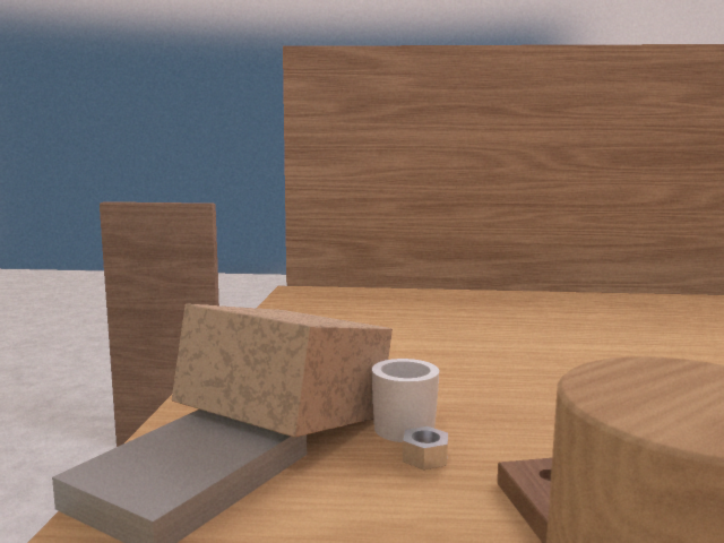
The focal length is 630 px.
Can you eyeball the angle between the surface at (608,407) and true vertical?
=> 90 deg
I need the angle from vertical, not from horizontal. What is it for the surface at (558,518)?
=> 0 deg
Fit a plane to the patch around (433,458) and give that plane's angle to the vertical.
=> 0 deg
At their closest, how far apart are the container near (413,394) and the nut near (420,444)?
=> 5 millimetres
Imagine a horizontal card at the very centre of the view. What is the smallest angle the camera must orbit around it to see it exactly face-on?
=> 79 deg
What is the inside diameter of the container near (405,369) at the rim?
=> 24 millimetres
